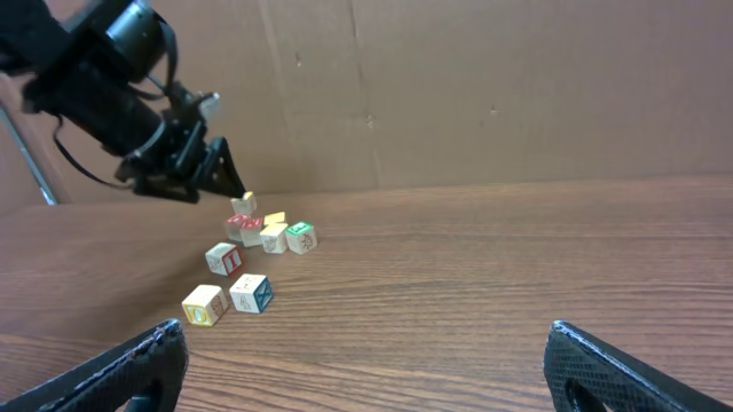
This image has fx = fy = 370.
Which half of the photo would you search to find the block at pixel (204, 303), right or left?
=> left
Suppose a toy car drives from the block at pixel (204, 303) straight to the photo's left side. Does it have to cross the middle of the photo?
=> no
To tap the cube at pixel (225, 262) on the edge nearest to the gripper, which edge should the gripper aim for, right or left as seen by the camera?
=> right
